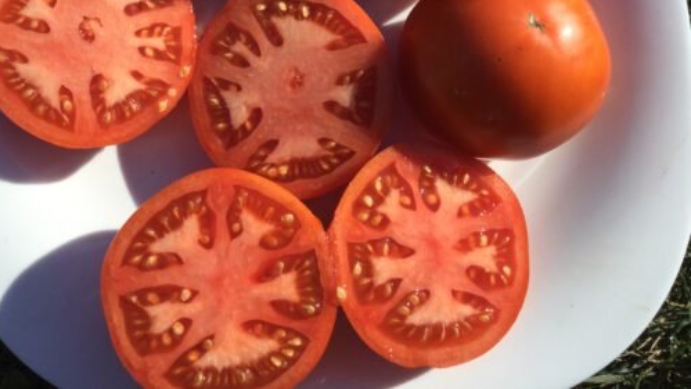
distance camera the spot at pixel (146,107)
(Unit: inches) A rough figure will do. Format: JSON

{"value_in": 17}

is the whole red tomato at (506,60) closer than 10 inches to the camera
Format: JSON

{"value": false}

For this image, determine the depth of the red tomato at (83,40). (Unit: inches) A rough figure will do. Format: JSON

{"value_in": 17}

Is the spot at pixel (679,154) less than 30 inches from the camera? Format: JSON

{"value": true}

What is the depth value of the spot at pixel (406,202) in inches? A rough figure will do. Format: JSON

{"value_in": 16}

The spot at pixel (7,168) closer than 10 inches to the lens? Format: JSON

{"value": false}

